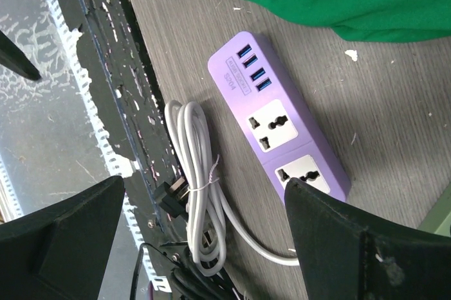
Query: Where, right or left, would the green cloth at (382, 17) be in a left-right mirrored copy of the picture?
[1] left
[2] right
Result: [1] left
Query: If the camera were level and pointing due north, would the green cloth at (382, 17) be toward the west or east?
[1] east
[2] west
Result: [1] east
